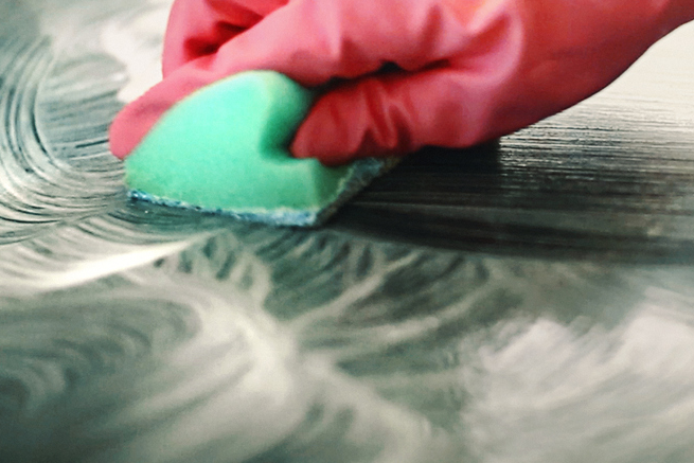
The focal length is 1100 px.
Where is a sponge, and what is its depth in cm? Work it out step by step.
Location: (243, 155)
Edges: (138, 143), (380, 173)
Size in the image = √((380 − 138)² + (173 − 143)²) = 244 px
Real size ≈ 8.5 cm
Distance from the camera = focal length × real size / size in the image = 1100 × 8.5 / 244 = 38.3 cm
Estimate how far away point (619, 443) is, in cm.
29.4
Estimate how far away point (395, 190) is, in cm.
40.2
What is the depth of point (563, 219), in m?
0.379
